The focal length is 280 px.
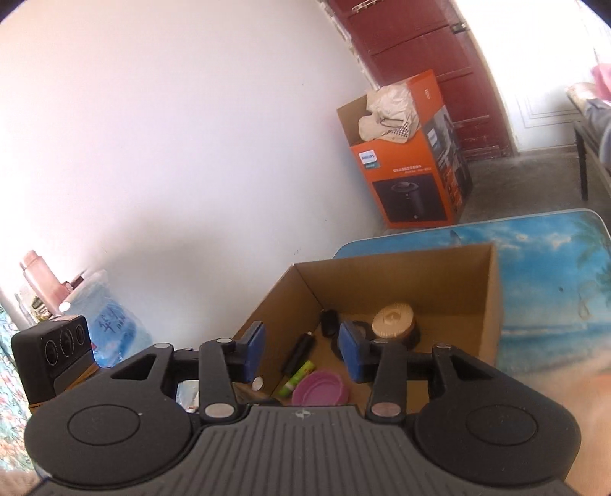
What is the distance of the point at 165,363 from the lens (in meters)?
0.07

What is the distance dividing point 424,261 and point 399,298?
7.8 cm

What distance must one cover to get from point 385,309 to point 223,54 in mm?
1191

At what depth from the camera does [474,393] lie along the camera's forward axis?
59 mm

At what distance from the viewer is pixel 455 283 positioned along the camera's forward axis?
30.1cm

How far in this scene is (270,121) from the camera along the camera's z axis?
1.11 m

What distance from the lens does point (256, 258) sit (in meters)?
1.06

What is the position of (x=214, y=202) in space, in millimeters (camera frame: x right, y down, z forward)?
(-311, -204, 948)

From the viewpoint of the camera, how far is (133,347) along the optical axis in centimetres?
55.2

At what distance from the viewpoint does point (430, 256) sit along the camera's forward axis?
302 mm

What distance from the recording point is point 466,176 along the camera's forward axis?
4.360 feet

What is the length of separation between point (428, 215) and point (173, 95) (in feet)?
4.04

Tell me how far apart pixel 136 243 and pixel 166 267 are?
12.4 centimetres

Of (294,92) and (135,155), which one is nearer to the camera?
(135,155)

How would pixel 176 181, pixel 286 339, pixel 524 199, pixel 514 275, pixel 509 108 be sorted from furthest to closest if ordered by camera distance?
pixel 509 108, pixel 524 199, pixel 176 181, pixel 286 339, pixel 514 275

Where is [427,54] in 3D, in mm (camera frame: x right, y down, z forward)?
(770, -1282, 1308)

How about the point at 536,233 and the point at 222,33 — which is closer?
the point at 536,233

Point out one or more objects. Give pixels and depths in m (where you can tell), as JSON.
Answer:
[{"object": "pink lid", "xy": [319, 389], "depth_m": 0.339}, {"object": "table", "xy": [554, 275]}, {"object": "black stick", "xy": [297, 353], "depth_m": 0.411}, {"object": "yellow-green tube", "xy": [298, 378], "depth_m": 0.376}, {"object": "water jug", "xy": [111, 324]}, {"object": "box", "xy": [493, 305], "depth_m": 0.208}]
